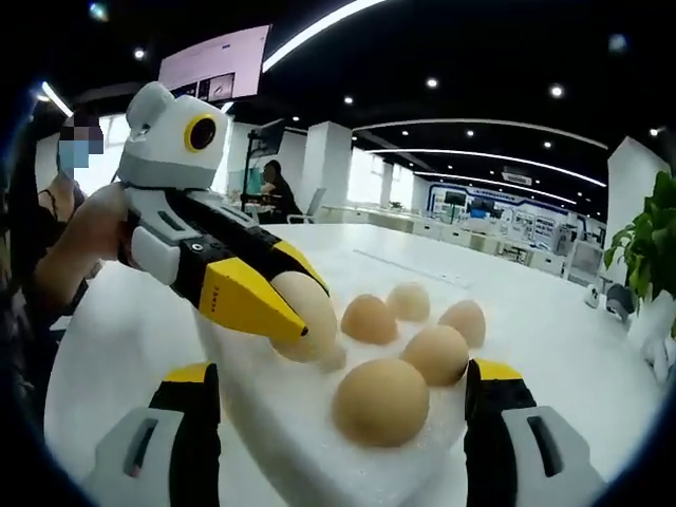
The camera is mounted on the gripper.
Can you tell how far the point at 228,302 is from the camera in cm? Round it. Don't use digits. Eight centimetres
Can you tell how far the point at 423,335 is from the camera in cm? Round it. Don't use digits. Twelve centimetres
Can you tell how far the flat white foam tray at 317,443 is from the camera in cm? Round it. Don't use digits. Seven centimetres
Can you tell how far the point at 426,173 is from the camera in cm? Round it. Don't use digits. Five hundred seventy-eight centimetres
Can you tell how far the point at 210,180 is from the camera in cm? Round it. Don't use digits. Fourteen centimetres
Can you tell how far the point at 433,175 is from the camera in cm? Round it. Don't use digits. Five hundred eighty centimetres
